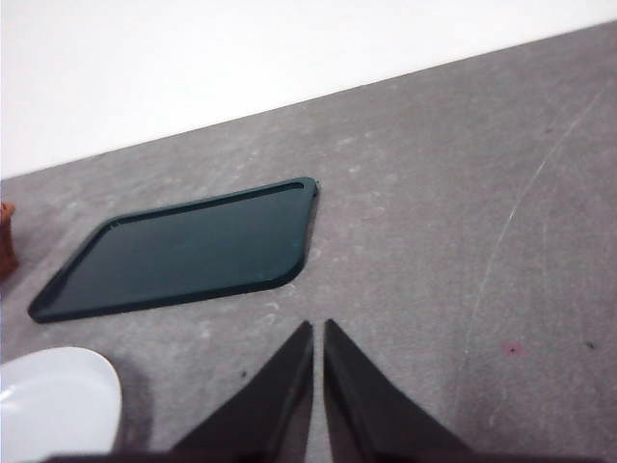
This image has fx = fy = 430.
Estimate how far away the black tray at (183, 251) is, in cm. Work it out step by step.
Real span ≈ 27.1 cm
Edge pixels: (45, 284), (311, 227)
Span in the image = √((311 − 45)² + (284 − 227)²) = 272 px
Depth = focal length × real span / span in the image = 430 × 27.1 / 272 = 42.8 cm
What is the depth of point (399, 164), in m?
0.442
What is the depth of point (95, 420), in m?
0.271
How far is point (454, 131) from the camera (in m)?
0.466
